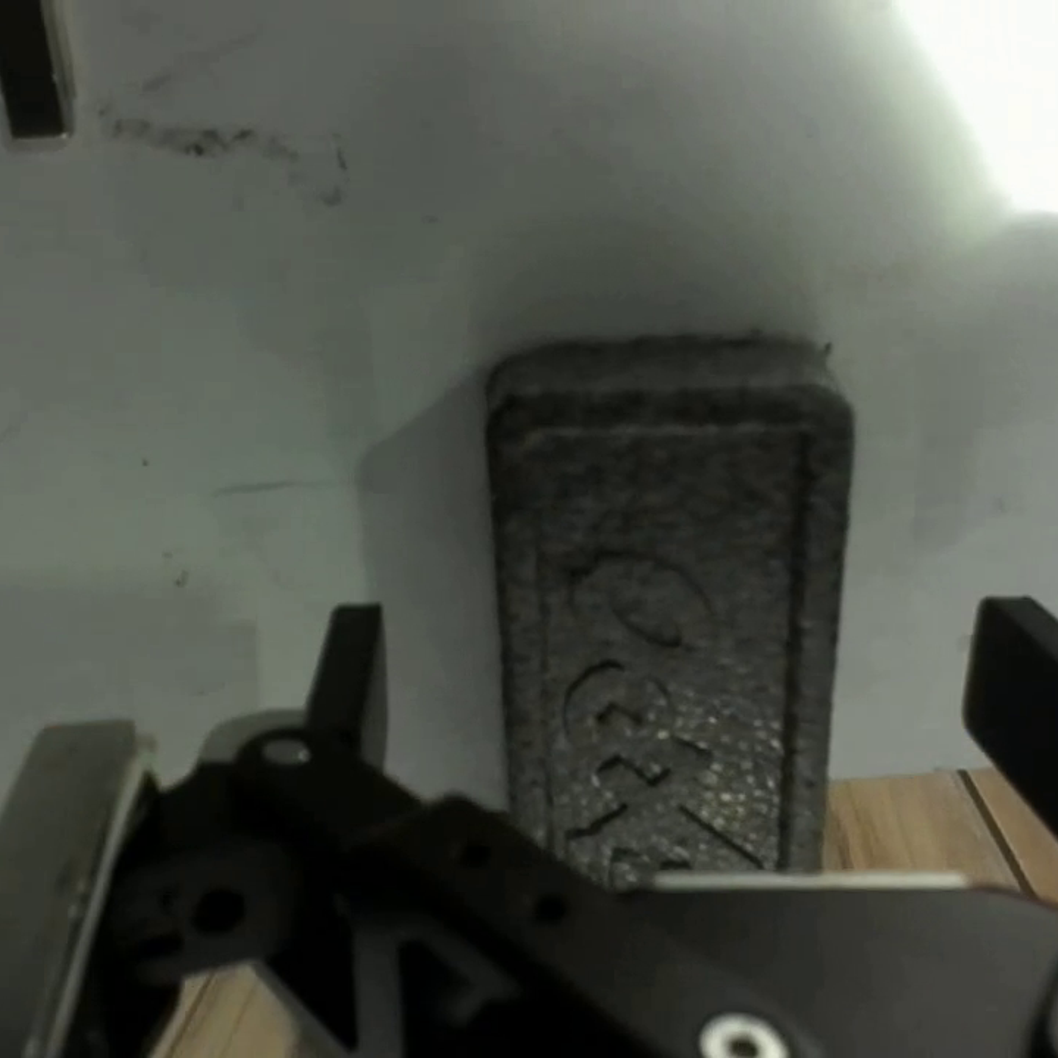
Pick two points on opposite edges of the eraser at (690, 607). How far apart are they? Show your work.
Real span ≈ 5.2 cm
Endpoints: (498, 617), (839, 601)
Span in pixels = √((839 - 498)² + (617 - 601)²) = 341 px
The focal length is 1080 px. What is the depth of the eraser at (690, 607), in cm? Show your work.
Distance = focal length · real span / span in pixels = 1080 · 5.2 / 341 = 16.5 cm
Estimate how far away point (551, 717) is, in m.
0.176
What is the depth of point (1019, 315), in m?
0.164
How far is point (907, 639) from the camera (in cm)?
18.8
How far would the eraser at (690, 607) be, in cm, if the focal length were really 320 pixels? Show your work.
Distance = focal length · real span / span in pixels = 320 · 5.2 / 341 = 4.9 cm
